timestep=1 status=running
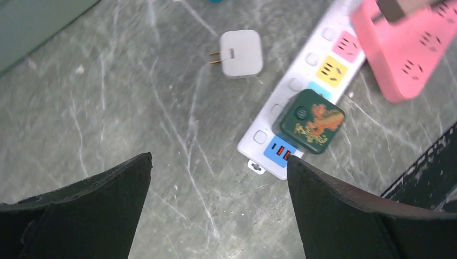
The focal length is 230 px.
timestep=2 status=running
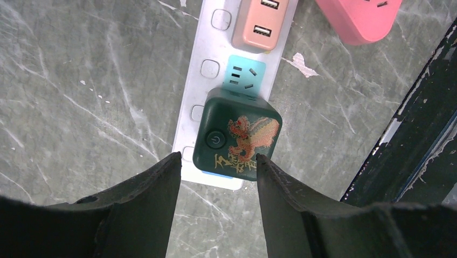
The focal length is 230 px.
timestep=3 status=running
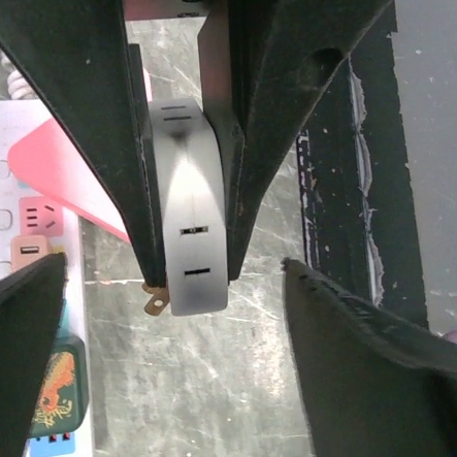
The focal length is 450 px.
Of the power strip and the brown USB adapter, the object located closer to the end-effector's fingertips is the brown USB adapter.
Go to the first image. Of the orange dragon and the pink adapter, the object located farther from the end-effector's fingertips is the pink adapter.
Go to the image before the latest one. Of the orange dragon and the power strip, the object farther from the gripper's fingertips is the power strip.
